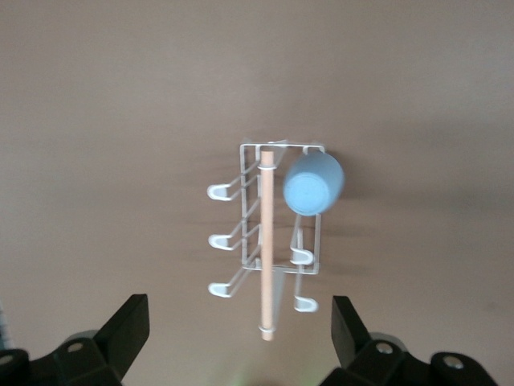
[INFO] the cup holder at (267,209) left-right relation to gripper: right
[INFO] the cup holder at (267,209) forward distance from tips along the gripper's pointing direction: 198 millimeters
[INFO] Camera frame vertical offset sign from the tool axis for the cup holder at (267,209): up
